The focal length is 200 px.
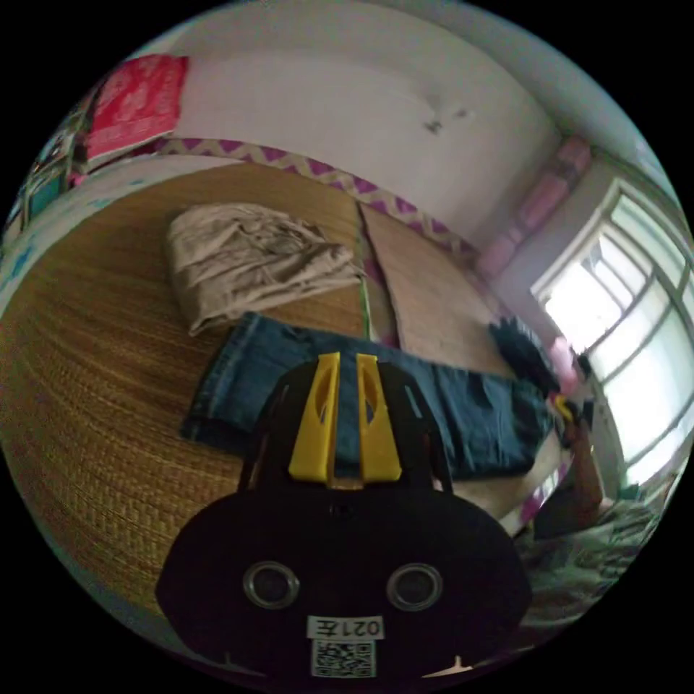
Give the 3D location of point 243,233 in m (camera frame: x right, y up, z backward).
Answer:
(-0.288, 0.321, -0.449)

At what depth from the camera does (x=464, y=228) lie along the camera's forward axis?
188.4 centimetres

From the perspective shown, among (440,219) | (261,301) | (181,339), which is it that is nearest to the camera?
(181,339)

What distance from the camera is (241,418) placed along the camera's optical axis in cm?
24.0

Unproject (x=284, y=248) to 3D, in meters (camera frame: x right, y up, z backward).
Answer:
(-0.176, 0.277, -0.481)

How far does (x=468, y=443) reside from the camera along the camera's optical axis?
16.56 inches

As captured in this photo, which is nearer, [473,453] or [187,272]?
[187,272]

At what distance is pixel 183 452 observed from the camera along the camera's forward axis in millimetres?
185

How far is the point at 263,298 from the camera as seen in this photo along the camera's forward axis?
36.2cm

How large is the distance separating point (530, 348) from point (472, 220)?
1.852m

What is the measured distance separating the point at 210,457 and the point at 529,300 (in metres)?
2.528

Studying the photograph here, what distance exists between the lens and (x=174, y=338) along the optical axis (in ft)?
0.840

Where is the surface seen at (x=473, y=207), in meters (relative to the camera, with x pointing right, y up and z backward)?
(1.365, 1.625, -1.670)

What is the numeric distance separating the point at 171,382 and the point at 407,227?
2187 millimetres

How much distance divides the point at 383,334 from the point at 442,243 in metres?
2.184

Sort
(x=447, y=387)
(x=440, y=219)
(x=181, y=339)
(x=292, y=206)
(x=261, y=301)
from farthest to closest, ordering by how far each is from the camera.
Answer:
(x=440, y=219), (x=292, y=206), (x=447, y=387), (x=261, y=301), (x=181, y=339)

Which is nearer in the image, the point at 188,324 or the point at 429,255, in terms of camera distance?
the point at 188,324

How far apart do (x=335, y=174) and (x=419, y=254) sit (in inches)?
47.35

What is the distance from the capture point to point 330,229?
0.784 metres

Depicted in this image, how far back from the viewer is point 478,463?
387mm

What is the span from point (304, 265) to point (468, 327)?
2.558 ft

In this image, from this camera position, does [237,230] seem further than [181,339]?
Yes

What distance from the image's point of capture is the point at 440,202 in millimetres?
1693
